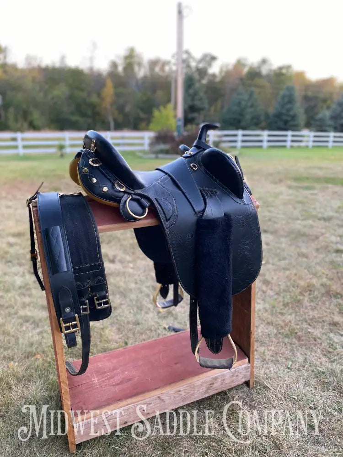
the black fleece stirrup cover at pixel <214, 276> camera distance: 1.42 m
the black leather saddle at pixel <186, 226> max extent: 0.89 m
the black fleece stirrup cover at pixel <214, 276> width (real): 0.11 m
the black fleece stirrup cover at pixel <214, 276> length: 0.39 m
